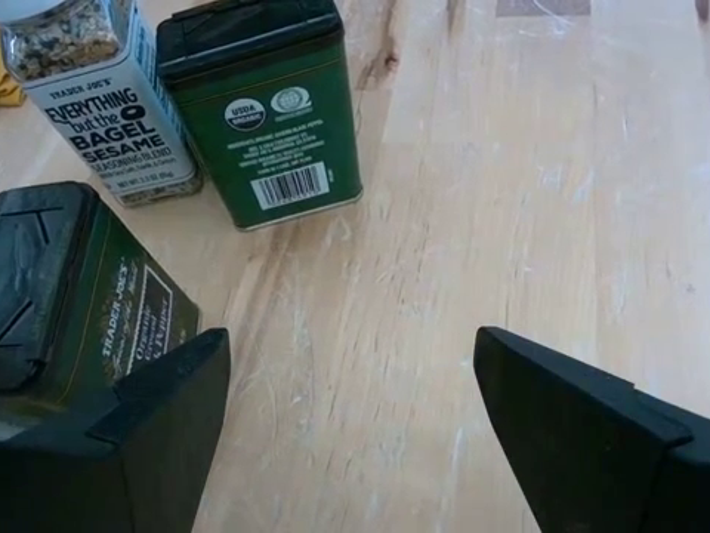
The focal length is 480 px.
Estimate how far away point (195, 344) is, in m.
0.093
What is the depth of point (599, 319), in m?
0.164
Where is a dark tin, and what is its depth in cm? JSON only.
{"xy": [45, 310], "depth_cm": 10.8}
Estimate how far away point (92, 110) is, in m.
0.176
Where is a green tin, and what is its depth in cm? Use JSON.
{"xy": [258, 110], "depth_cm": 15.7}
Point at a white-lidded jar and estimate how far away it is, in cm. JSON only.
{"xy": [93, 89], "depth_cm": 16.9}
